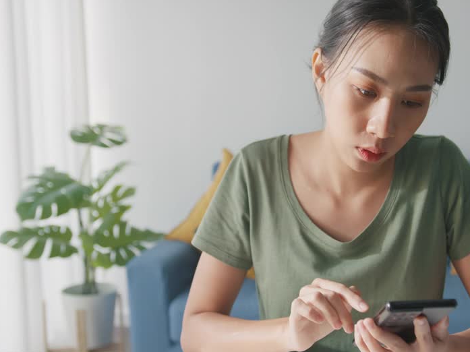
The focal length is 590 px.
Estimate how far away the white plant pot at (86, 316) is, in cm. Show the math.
Edges: (91, 283), (91, 351)
Real size ≈ 27.8 cm
Size in the image = 351 − 283 = 68 px
Distance from the camera = focal length × real size / size in the image = 590 × 27.8 / 68 = 241.2 cm
